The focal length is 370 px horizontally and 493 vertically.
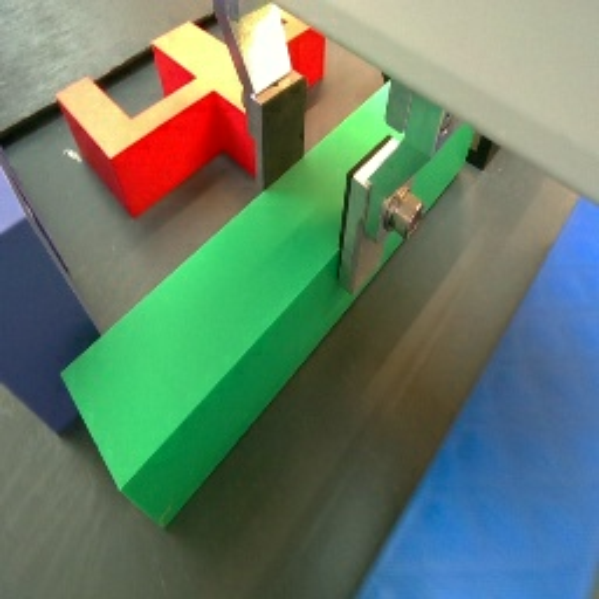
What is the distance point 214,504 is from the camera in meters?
0.127

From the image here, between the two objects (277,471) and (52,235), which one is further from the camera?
(52,235)

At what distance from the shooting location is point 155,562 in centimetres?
11.9

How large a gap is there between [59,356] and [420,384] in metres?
0.134

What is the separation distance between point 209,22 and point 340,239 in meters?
0.240

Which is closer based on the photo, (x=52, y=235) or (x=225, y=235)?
(x=225, y=235)

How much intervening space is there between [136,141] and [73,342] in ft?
0.288

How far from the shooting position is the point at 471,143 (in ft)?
0.681

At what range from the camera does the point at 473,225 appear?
0.186 m

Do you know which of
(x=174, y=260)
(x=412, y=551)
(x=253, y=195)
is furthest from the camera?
(x=253, y=195)

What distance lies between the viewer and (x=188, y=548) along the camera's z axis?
120mm

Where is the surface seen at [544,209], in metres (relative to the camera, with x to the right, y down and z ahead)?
(0.132, -0.036, 0.190)

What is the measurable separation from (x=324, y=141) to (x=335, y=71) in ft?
0.350

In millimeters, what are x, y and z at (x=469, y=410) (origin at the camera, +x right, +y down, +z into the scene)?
(49, 23, 101)

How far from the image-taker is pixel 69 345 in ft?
0.417

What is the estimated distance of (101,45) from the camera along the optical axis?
0.256m

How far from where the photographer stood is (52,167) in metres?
0.221

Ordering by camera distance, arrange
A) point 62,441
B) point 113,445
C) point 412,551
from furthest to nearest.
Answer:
point 62,441 > point 113,445 > point 412,551

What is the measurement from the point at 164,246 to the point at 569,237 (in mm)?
174

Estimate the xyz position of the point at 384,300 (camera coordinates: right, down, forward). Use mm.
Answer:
(42, -1, 166)

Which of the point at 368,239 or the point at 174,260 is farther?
the point at 174,260

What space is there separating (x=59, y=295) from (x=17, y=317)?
0.039 feet

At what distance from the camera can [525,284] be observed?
16.7 centimetres
